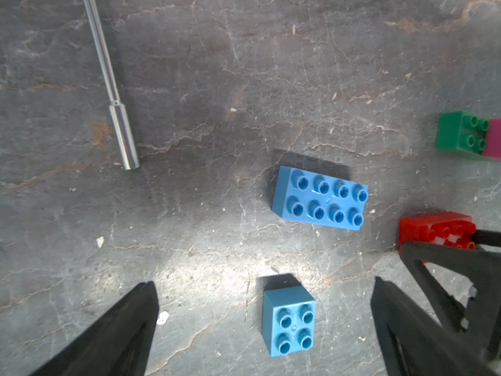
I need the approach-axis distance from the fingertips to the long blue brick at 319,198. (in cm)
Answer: 7 centimeters.
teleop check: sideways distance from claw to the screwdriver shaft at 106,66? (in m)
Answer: Best guess: 0.08 meters left.
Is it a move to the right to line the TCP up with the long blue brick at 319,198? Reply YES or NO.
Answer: YES
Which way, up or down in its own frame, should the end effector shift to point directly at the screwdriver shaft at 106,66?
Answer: Go up.
